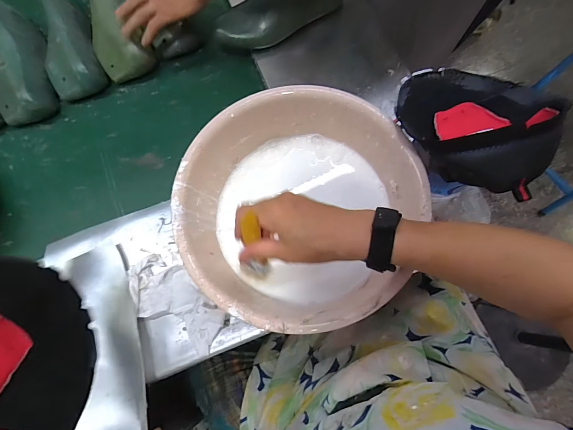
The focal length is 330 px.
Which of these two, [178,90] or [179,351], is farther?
[178,90]

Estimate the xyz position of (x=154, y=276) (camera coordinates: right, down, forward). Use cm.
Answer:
(-19.7, 9.3, 51.6)

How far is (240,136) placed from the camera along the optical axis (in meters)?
0.475

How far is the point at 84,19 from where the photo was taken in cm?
69.5

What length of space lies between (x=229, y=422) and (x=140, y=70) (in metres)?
0.623

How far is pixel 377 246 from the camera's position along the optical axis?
300 mm

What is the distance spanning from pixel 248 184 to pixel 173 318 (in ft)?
0.747

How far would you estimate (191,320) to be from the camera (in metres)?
0.485

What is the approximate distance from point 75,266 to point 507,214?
1332 millimetres

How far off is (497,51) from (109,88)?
1.508m

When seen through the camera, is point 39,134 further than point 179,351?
Yes

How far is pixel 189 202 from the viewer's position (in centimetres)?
43.0

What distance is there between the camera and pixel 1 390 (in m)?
0.322

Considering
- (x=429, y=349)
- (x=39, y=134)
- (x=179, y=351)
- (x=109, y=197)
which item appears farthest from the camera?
(x=39, y=134)

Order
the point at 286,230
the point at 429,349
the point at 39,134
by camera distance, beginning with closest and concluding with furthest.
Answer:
the point at 286,230
the point at 429,349
the point at 39,134

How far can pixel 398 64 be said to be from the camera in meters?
0.583

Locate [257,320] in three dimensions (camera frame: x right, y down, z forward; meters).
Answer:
(-0.031, 0.116, 0.367)

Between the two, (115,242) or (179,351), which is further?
(115,242)

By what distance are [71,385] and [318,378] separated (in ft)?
0.942

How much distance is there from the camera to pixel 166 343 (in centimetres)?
49.1

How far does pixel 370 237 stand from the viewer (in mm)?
297

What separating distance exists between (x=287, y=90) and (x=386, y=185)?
192 millimetres

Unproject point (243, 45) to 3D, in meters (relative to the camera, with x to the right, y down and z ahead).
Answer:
(-0.075, -0.310, 0.611)
